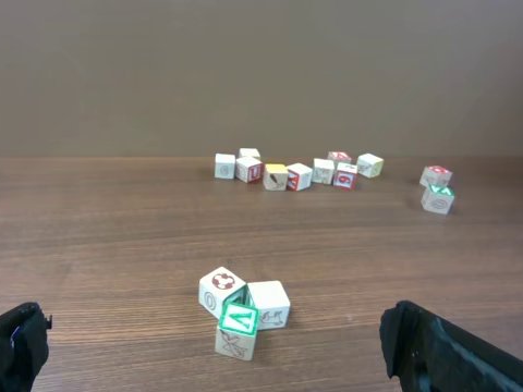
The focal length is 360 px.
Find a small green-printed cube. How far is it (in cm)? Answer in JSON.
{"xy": [236, 327], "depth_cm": 27.4}
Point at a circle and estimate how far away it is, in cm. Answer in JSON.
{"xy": [210, 301], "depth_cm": 31.5}
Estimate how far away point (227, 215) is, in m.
0.467
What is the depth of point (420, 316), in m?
0.082
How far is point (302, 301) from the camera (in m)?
0.343
